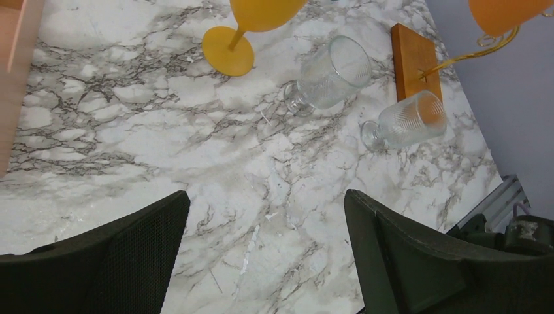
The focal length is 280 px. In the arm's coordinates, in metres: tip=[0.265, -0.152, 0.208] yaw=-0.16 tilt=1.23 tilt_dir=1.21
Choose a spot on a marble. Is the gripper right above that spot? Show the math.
Marble: at (266, 196)
Spot straight below the gripper: (188, 224)
Offset right in the picture ≈ 0.096 m
Offset up in the picture ≈ 0.039 m
Picture right, in the arm's axes = (cos(yaw), sin(yaw)) = (cos(-0.16), sin(-0.16)) = (0.987, -0.159)
Picture up, in the arm's axes = (-sin(yaw), cos(yaw)) = (0.159, 0.987)
Move = offset right × picture right + offset up × picture up = 0.096 × (0.987, -0.159) + 0.039 × (0.159, 0.987) = (0.101, 0.023) m
New position = tip + move = (0.265, -0.152) + (0.101, 0.023) = (0.366, -0.129) m
Distance to move = √(0.101² + 0.023²) = 0.104 m
Lined up (within 0.02 m)? 0.104 ≥ 0.02, so no
